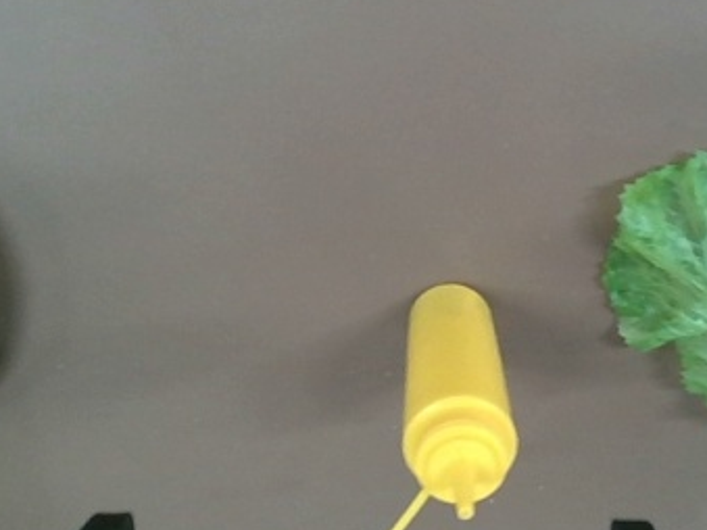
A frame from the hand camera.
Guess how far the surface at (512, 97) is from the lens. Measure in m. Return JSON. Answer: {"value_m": 0.419}
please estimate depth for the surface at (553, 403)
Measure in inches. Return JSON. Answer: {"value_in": 19.0}
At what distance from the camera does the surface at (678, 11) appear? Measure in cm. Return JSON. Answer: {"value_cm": 39.6}
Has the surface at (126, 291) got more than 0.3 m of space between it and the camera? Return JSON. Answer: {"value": true}
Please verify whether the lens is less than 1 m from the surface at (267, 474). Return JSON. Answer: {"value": true}
